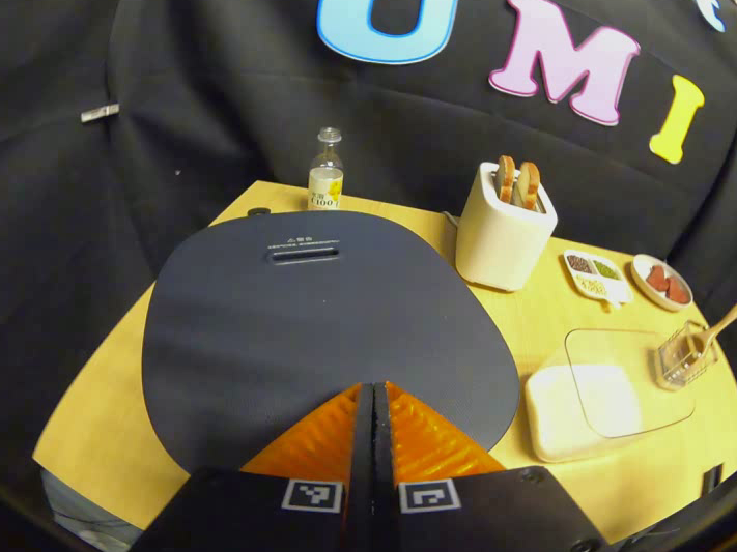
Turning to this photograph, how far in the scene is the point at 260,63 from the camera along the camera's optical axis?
53.7 centimetres

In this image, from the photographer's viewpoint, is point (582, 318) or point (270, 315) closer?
point (270, 315)

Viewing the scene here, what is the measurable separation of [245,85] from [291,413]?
2.373 ft

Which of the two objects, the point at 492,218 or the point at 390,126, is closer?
the point at 492,218

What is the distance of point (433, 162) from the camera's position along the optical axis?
67.6 cm

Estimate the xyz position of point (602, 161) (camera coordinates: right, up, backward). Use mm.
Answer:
(566, 300, -605)

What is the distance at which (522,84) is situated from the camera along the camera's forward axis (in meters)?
0.529

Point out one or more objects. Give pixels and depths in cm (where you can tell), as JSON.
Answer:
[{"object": "chopstick holder", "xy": [682, 361]}, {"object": "small bottle", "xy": [326, 171], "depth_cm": 56.1}, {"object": "lidded rice container", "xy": [591, 397], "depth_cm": 35.8}, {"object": "toaster", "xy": [505, 227], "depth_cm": 45.6}]

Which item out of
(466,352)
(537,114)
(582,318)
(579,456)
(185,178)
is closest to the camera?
(466,352)

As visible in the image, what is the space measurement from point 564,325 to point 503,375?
1.365 feet

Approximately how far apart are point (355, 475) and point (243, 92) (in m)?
0.765

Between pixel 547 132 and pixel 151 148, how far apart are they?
933mm

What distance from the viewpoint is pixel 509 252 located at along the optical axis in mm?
482

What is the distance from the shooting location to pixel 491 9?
422 millimetres

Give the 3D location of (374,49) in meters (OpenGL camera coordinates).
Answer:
(0.010, 0.513, -0.517)

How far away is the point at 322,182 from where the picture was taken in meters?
0.570

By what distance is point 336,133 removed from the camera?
1.714 feet

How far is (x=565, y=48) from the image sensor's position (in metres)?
0.444
